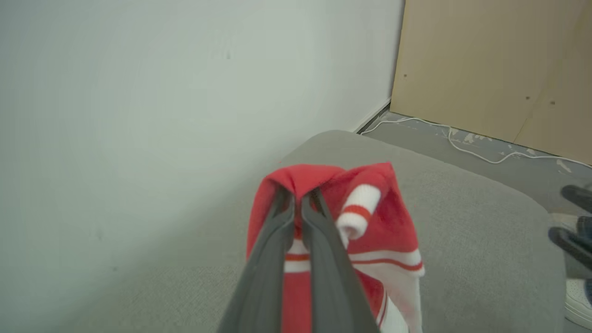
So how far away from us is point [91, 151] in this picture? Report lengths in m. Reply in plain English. In camera coordinates, point [91, 151] has a depth of 0.346 meters.
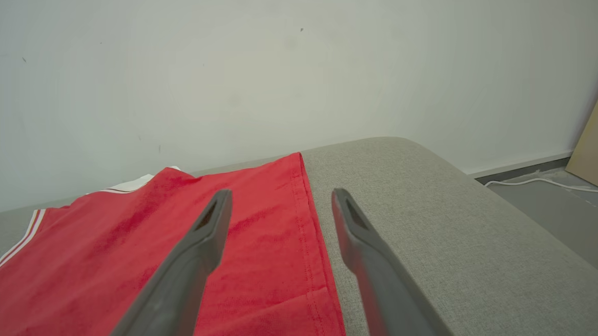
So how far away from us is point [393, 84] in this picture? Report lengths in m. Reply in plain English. In camera coordinates, point [393, 84] has a depth of 0.619 meters.
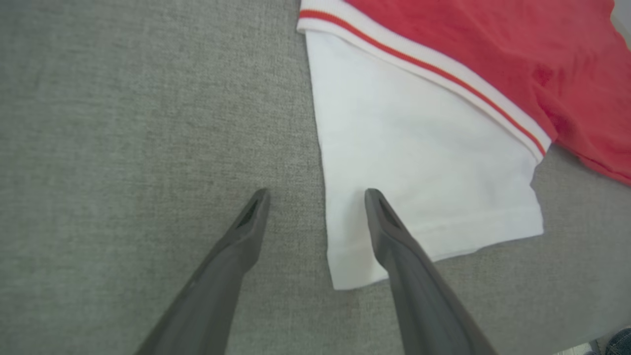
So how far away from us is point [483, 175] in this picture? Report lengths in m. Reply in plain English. In camera coordinates, point [483, 175] has a depth of 0.122 meters.
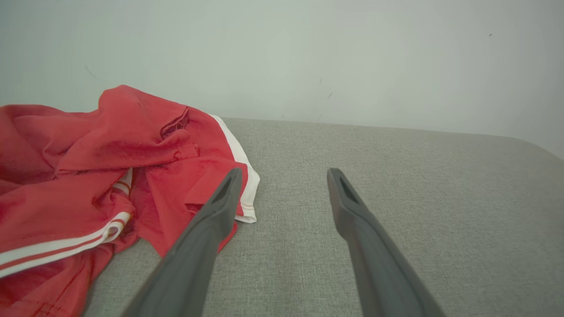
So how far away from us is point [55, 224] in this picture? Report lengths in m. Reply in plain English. In camera coordinates, point [55, 224] has a depth of 0.141 meters.
